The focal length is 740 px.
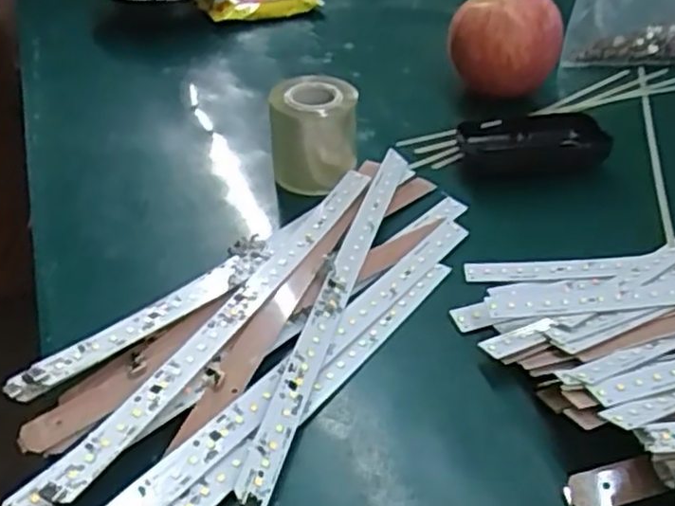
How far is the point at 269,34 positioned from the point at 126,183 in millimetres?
283

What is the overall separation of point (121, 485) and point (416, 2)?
2.685 feet

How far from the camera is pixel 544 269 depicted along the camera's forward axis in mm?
452

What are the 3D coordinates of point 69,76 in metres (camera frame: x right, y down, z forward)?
(-0.238, -0.157, 0.664)

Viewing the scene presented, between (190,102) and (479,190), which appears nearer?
(479,190)

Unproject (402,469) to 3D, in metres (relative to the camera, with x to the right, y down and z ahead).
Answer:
(0.031, 0.104, 0.353)

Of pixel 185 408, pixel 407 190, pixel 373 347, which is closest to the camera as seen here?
pixel 185 408

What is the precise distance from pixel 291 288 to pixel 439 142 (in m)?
0.197

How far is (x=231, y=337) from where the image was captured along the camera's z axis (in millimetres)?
394

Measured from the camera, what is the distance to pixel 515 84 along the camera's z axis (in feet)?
1.957

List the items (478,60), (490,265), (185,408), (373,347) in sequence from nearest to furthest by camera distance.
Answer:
(185,408) < (373,347) < (490,265) < (478,60)

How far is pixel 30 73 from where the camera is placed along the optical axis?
66.7cm

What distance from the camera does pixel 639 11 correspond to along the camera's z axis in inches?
27.73

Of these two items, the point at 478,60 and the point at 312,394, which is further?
the point at 478,60

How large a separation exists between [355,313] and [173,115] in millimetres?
277

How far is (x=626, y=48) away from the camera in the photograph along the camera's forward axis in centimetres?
68.4

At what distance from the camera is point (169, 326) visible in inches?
15.89

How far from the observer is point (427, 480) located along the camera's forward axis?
34.8 centimetres

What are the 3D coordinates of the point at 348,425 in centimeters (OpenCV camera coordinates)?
(0.6, 8.8, 37.4)

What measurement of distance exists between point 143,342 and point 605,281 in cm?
26.7

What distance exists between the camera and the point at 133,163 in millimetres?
546

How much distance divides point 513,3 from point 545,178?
0.162 m

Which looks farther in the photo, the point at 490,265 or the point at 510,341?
the point at 490,265
